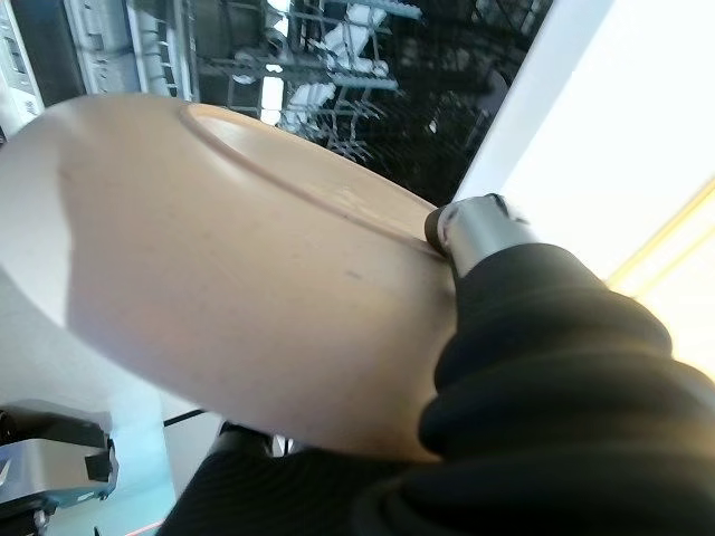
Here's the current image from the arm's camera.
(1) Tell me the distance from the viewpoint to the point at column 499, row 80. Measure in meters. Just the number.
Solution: 0.559
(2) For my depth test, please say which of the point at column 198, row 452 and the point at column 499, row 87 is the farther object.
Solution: point at column 198, row 452
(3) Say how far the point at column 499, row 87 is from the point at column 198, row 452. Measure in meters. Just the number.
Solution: 2.009
